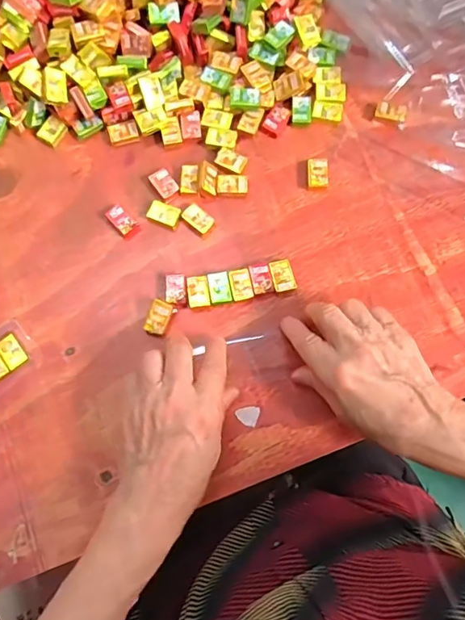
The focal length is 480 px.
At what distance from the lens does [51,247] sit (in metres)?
0.401

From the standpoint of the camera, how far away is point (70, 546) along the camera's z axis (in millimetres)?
340

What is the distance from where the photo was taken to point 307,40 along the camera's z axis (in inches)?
17.17

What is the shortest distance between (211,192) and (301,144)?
9.2 cm

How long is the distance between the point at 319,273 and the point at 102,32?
264mm

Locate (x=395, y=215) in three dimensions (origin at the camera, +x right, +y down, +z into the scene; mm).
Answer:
(136, -79, 417)

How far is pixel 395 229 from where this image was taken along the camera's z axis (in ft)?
1.357

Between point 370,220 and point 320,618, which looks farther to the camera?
point 370,220

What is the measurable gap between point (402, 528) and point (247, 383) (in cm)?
17.6

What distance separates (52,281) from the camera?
39.3cm

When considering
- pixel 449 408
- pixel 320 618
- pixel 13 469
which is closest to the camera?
pixel 320 618

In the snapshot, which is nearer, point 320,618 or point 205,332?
point 320,618

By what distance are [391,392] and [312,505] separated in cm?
17.6

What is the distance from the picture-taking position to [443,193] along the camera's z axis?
1.385 ft

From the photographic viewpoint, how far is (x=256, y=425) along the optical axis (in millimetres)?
366

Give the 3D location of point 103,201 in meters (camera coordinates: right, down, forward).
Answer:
(-0.110, -0.092, 0.413)

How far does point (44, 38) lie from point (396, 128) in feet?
1.006

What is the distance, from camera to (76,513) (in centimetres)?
34.4

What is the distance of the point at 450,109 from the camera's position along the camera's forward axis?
433 millimetres

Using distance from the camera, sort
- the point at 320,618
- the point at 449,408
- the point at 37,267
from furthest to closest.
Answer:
1. the point at 37,267
2. the point at 449,408
3. the point at 320,618

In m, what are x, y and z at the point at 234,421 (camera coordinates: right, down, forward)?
(0.001, 0.087, 0.367)

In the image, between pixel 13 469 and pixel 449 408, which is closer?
pixel 449 408

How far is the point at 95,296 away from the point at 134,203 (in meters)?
0.088
